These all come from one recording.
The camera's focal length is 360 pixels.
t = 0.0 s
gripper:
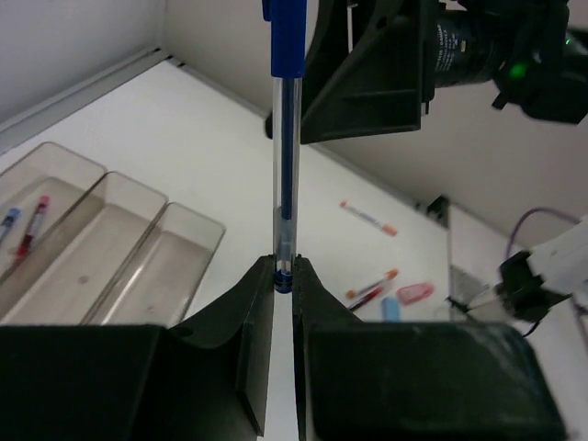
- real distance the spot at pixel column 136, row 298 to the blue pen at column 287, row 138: 37 cm
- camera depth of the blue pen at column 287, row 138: 12 cm
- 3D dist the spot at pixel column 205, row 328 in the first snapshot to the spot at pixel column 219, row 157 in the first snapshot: 57 cm
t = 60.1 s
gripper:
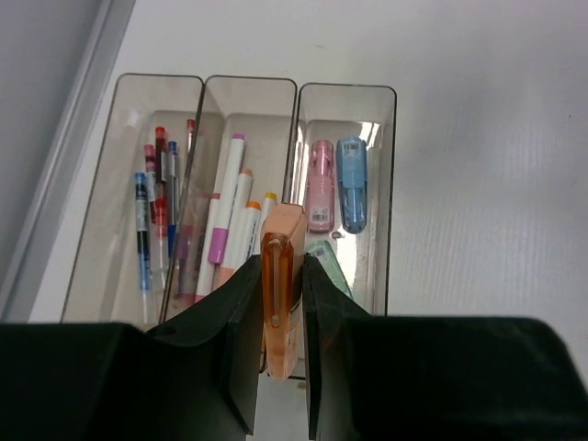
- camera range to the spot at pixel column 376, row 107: 32 cm
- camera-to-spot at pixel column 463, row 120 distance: 34 cm
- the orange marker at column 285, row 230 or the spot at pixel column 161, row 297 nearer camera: The orange marker at column 285, row 230
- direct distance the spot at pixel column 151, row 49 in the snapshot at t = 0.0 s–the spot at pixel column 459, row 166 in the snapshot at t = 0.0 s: 72 cm
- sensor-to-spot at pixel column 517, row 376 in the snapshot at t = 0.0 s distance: 3 cm
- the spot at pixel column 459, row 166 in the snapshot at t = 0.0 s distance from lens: 80 cm
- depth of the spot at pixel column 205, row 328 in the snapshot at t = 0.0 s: 8 cm
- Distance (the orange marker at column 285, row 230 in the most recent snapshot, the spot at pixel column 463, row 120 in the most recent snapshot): 29 cm
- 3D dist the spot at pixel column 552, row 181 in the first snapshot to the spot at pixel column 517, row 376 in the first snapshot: 91 cm
